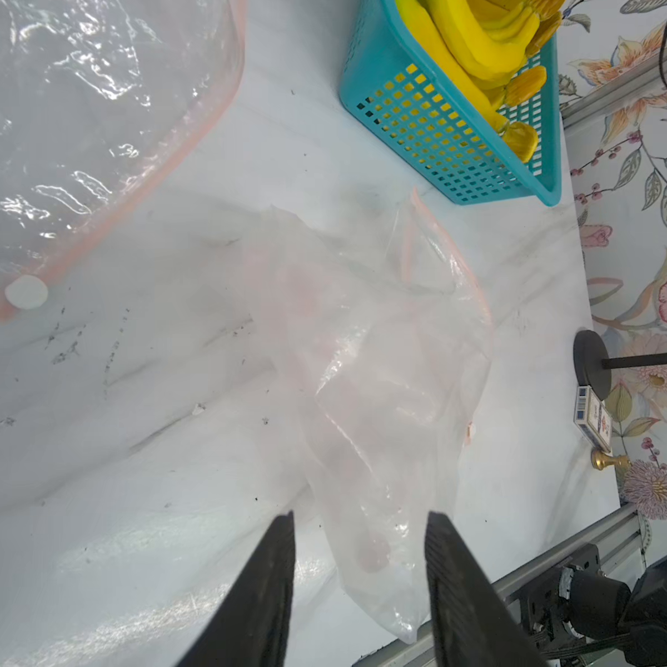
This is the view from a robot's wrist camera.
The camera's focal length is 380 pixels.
> Tell me the distance between the camera and the banana seen at column 429, row 33.
A. 10.3 cm
B. 33.3 cm
C. 18.5 cm
D. 5.7 cm
B
> In the gripper's camera frame: up or down to point at the banana seen at column 429, row 33?
A. up
B. down
A
> Is the tool tip left of the banana seen at column 429, row 33?
A. Yes
B. No
A
